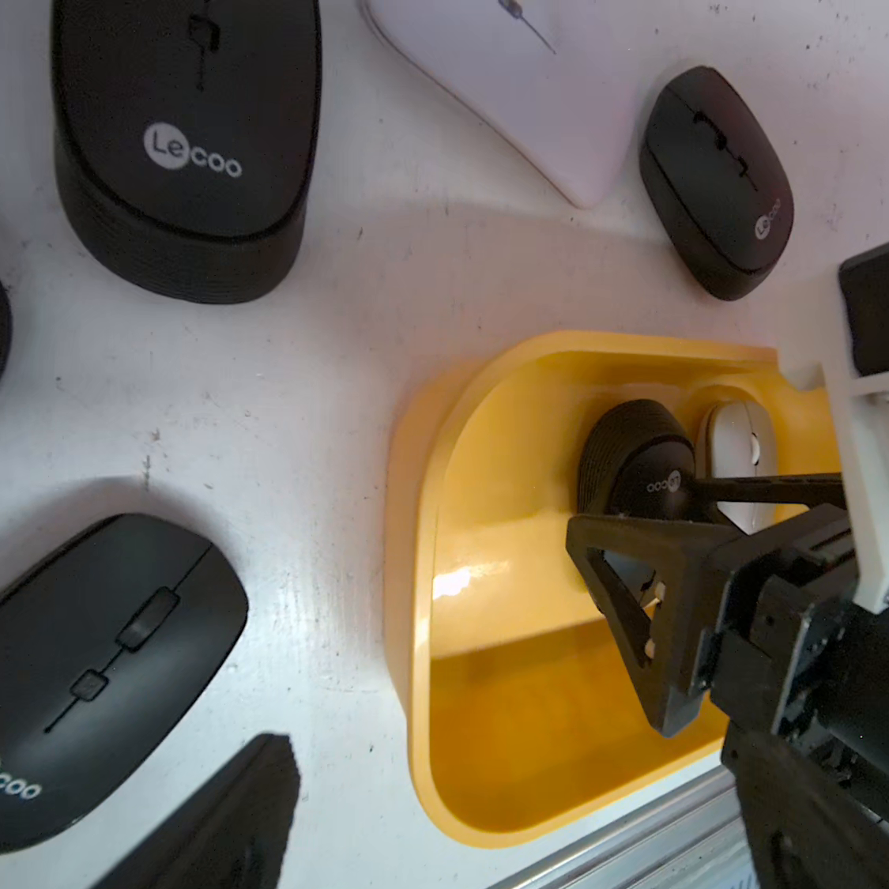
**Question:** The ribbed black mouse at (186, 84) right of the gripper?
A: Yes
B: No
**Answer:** B

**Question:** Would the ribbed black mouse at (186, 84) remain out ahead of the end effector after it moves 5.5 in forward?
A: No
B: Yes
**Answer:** A

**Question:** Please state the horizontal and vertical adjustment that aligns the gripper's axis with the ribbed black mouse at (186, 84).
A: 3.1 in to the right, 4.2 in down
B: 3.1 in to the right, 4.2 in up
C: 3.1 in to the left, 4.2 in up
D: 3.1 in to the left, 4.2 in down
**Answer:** C

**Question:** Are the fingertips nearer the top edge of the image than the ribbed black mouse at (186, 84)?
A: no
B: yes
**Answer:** A

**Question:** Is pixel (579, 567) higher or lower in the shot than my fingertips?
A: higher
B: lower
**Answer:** A

